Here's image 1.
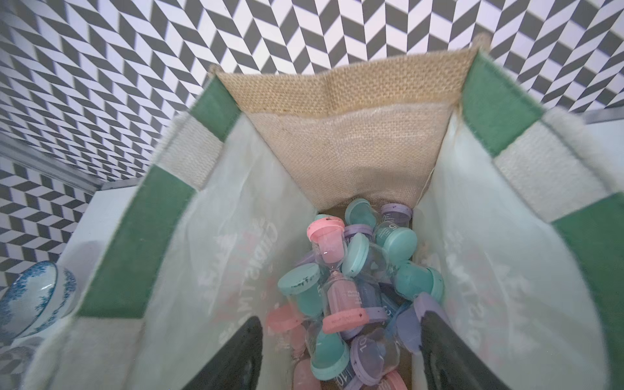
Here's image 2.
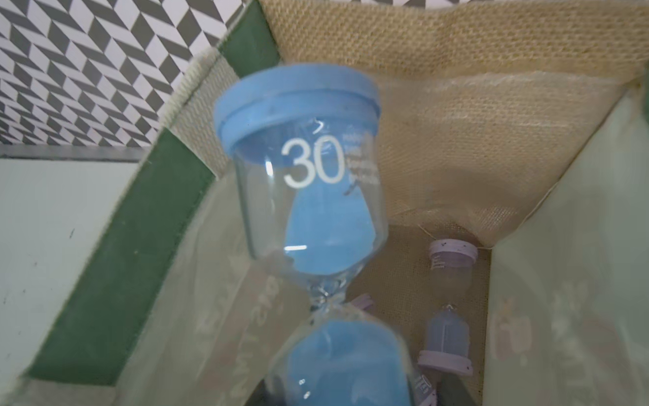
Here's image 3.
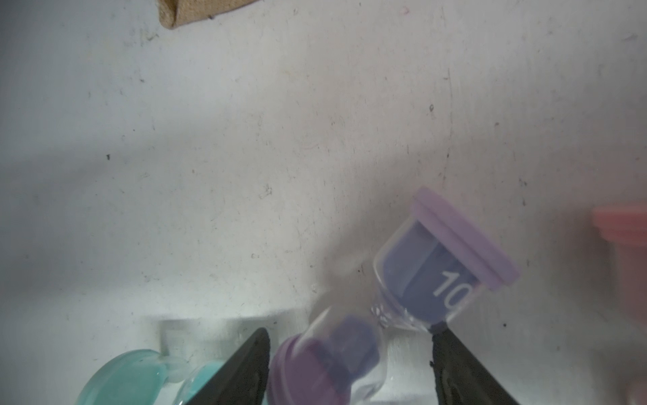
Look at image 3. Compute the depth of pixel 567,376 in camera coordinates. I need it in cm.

Maybe 9.1 cm.

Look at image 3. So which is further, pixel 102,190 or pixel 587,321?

Pixel 102,190 is deeper.

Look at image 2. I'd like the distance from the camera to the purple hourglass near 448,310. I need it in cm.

Around 27.2 cm.

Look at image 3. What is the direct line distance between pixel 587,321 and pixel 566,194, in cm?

Looks like 4.7 cm.

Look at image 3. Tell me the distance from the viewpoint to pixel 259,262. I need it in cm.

It's about 12.8 cm away.

